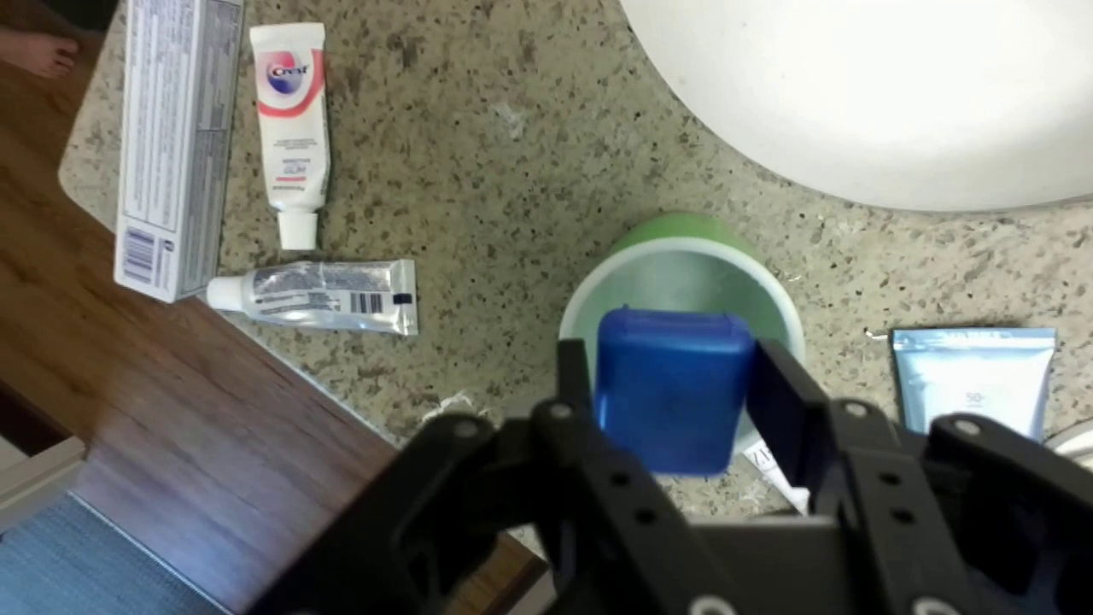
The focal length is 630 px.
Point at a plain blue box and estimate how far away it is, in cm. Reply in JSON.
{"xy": [673, 364], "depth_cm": 15.8}
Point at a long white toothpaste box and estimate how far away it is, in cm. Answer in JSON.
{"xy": [184, 32], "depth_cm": 26.1}
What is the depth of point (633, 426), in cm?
16.6
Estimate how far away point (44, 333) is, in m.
1.429
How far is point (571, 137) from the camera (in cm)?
27.0
